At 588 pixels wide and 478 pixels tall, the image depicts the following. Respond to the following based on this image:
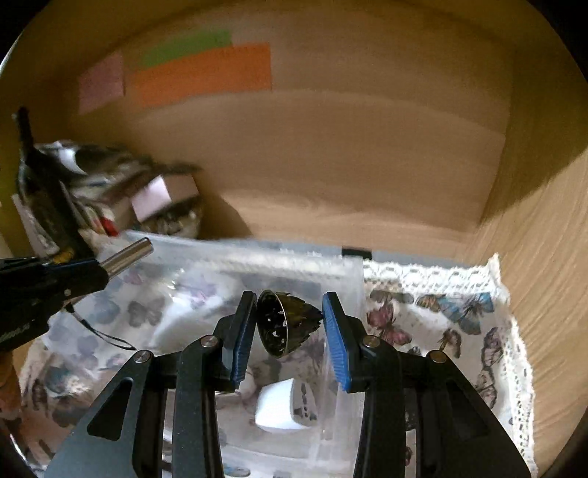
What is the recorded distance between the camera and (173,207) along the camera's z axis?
10.79 inches

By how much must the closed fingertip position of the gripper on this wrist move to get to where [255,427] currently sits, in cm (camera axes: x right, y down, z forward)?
(-2.7, 10.8, 0.4)

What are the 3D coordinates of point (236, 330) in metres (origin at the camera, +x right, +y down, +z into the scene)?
(-0.021, 0.035, 0.085)

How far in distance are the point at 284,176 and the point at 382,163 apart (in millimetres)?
126

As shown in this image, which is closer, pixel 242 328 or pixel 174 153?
pixel 242 328

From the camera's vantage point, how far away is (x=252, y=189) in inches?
12.01

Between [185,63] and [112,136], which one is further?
[112,136]

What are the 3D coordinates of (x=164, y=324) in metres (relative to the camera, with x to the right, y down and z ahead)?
(-0.132, 0.086, 0.205)

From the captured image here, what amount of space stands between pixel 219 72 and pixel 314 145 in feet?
0.496

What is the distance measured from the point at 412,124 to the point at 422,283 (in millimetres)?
191

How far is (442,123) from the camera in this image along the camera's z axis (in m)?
0.196

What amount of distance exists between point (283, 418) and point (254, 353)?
3.33 inches

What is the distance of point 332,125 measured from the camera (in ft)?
0.767

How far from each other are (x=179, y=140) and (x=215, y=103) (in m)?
0.079

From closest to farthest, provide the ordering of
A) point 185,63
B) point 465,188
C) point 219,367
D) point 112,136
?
1. point 219,367
2. point 185,63
3. point 465,188
4. point 112,136

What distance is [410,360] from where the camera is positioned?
2.69 inches

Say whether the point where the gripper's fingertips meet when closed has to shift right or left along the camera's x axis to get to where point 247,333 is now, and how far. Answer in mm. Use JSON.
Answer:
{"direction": "left", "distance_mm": 18}

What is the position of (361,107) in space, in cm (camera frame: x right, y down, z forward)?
(8.2, -15.3, 21.3)

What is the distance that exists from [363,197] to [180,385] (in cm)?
28.4

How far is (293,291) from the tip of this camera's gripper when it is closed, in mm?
116

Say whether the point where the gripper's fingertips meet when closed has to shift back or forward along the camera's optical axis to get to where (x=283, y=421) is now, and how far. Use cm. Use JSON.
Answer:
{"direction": "back", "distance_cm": 1.9}

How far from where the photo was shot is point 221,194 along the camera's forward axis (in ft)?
1.040

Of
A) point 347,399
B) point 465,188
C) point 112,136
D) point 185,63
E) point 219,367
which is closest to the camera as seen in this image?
point 219,367

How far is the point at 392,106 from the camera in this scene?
20.3 cm

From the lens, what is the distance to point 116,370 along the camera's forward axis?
0.152 metres

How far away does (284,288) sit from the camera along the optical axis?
0.815ft

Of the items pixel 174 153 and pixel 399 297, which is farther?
pixel 174 153
